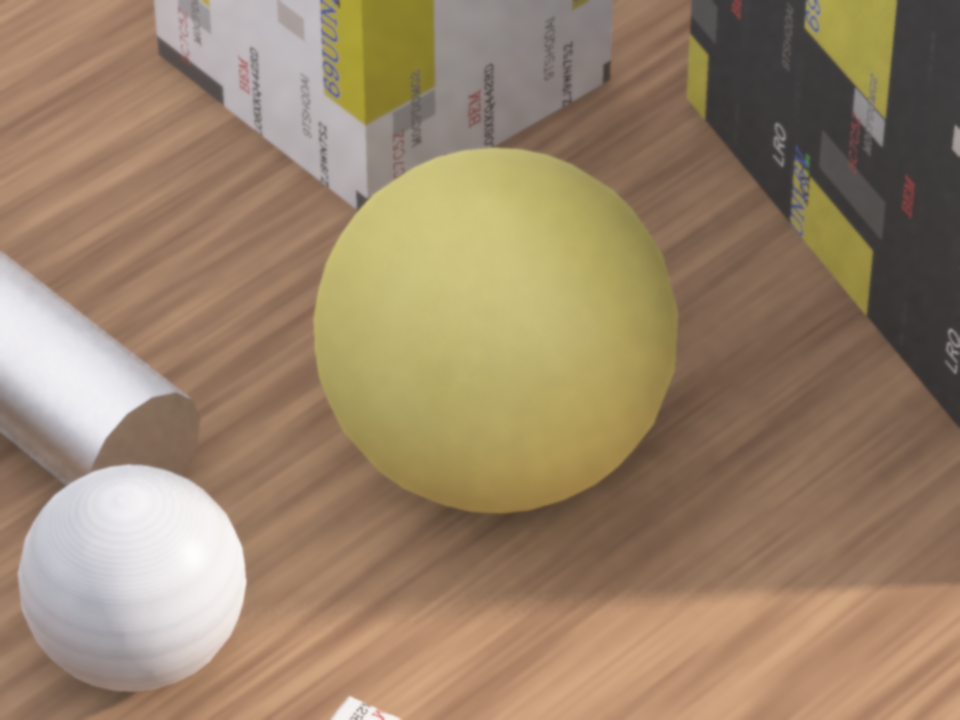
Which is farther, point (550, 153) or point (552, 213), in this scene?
point (550, 153)

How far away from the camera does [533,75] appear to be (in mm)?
763

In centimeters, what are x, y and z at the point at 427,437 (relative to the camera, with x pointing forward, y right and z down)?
(65.5, -0.9, 1.4)

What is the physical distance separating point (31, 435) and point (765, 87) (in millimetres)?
165

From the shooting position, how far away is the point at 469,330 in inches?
25.46

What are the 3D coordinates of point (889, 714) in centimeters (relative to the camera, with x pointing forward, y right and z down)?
(65.7, 7.3, 6.3)

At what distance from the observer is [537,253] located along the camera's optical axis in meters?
0.65

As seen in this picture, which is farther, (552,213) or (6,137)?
(6,137)

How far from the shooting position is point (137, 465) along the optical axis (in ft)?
2.25

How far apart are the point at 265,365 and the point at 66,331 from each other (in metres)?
0.05

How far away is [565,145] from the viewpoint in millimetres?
768

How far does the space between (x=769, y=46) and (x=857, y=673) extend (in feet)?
0.45

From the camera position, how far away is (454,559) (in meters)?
0.68

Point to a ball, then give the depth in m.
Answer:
[131, 578], 0.634 m

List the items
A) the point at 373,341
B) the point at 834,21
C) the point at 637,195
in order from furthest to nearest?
the point at 637,195, the point at 834,21, the point at 373,341

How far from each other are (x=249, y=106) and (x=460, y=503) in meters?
0.13

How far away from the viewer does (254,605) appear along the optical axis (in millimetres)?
676

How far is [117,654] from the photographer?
0.64 metres
